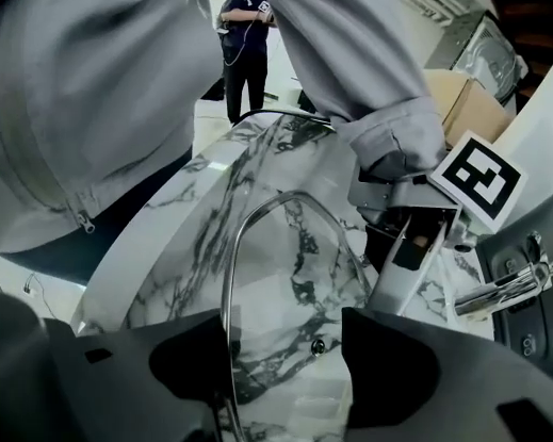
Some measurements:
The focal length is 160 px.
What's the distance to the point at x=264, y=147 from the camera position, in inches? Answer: approx. 7.9in
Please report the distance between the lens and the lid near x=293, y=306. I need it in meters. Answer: approx. 0.227m
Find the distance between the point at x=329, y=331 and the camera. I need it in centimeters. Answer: approx. 21.4cm
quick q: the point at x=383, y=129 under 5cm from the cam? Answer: no
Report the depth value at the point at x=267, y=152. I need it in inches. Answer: approx. 9.1in
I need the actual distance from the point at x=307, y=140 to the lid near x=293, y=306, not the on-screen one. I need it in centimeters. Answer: approx. 27.1cm
